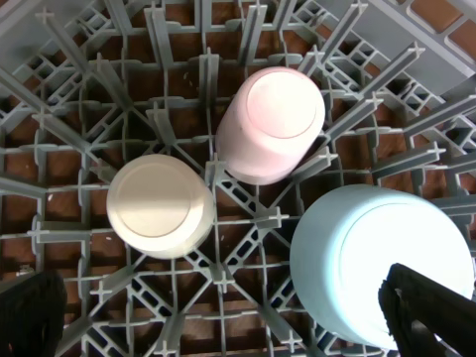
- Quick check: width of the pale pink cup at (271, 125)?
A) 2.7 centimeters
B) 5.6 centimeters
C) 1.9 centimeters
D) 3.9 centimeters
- B
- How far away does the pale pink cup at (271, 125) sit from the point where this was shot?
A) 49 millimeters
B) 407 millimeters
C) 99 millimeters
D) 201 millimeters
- D
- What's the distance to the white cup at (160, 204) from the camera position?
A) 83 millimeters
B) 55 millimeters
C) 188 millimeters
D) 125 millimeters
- C
